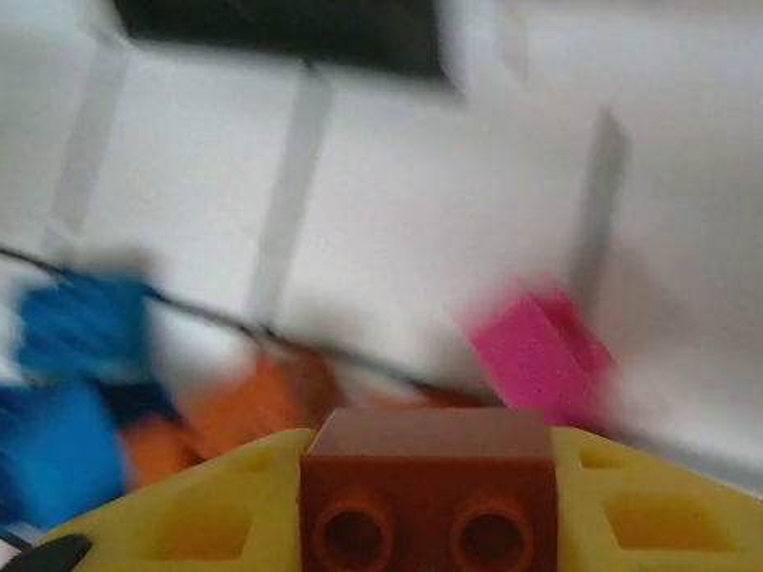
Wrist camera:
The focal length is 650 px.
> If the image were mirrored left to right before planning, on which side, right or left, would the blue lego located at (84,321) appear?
right
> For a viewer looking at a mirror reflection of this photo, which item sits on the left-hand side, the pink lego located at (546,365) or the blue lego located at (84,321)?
the pink lego
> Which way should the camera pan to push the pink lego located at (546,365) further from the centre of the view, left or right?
left
